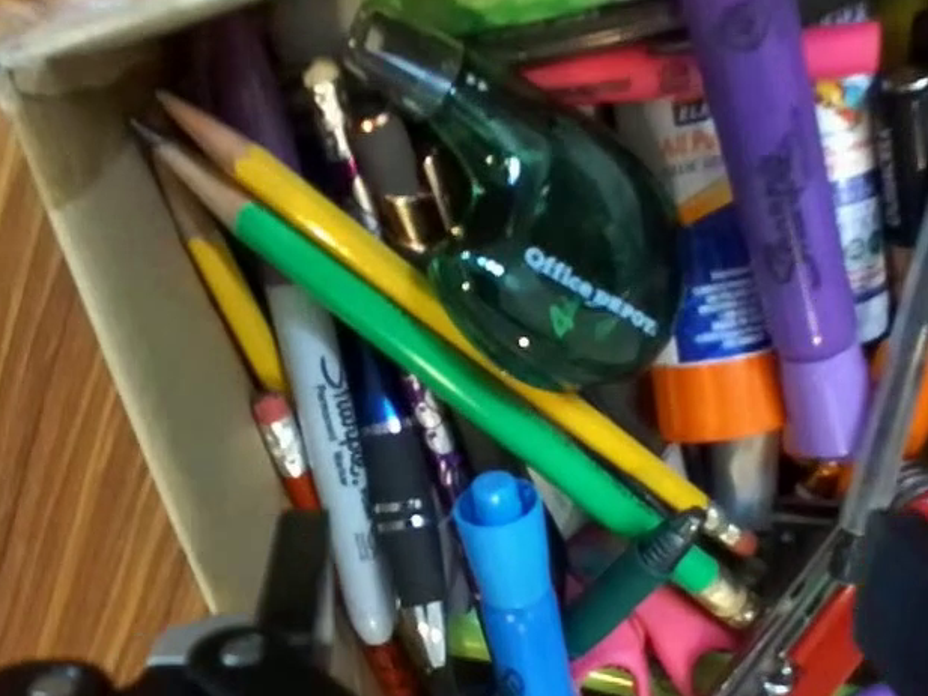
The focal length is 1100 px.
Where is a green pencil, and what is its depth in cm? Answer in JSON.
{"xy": [354, 301], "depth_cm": 20.3}
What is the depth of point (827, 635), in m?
0.235
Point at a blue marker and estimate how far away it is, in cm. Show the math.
Pixel: (500, 511)
Endpoints: (489, 647), (561, 630)
Size in pixels = sqrt((561 - 489)**2 + (647 - 630)**2) = 74 px
Physical size ~ 1.6 cm
Distance from the camera = focal length * physical size / size in pixels = 1100 * 1.6 / 74 = 23.8 cm
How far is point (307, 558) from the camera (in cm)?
14.1
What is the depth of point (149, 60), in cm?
19.0
